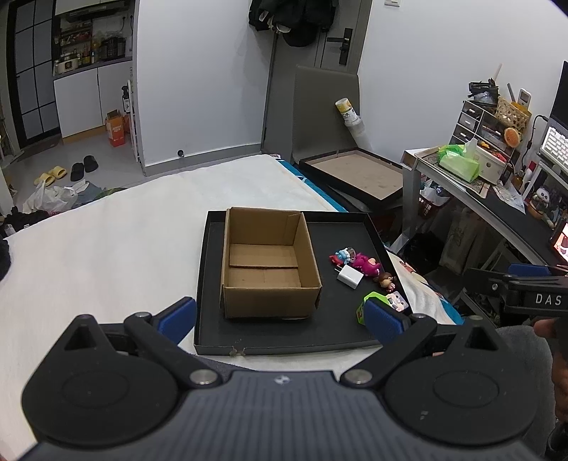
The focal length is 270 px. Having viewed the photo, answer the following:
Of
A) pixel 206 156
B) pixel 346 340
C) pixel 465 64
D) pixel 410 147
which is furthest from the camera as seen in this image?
pixel 206 156

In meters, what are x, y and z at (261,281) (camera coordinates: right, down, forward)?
(-0.039, 0.088, 0.522)

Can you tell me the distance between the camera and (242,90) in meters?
1.661

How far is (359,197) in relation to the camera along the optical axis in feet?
2.698

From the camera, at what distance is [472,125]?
631mm

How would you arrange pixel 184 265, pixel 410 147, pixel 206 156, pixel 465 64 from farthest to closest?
1. pixel 206 156
2. pixel 410 147
3. pixel 465 64
4. pixel 184 265

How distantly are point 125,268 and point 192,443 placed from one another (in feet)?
1.876

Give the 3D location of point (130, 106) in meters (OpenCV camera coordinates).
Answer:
(-1.056, -0.916, 1.472)

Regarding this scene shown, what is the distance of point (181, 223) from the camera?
2.090 feet

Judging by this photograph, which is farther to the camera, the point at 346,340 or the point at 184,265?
the point at 184,265

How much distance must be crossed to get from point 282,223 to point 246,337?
24.5 centimetres

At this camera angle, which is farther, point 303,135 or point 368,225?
point 303,135

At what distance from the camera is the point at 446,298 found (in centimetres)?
108.0

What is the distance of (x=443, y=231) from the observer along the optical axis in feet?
3.271

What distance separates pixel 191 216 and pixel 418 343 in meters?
0.660

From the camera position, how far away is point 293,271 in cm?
54.9

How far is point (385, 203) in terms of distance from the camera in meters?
0.816

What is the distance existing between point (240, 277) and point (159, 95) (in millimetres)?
1456

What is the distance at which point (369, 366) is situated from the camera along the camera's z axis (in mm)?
63

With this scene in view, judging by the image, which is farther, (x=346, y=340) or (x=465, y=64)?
(x=465, y=64)

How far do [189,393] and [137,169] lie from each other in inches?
79.08

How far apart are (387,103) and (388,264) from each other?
0.848 m

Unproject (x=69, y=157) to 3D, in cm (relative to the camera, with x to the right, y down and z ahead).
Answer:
(-194.3, -73.1, 176.1)
